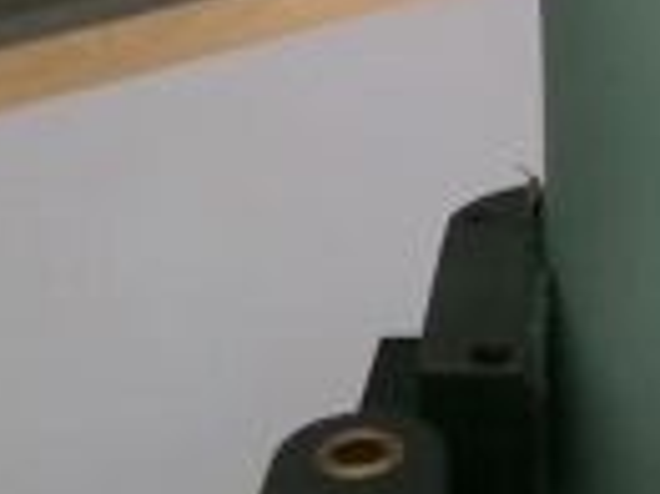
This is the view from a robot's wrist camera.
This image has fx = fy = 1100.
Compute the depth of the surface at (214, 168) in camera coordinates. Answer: 16.1 in
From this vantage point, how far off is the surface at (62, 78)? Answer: 19.1 in
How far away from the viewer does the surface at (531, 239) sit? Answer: 3.7 in
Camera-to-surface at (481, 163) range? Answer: 15.7 in
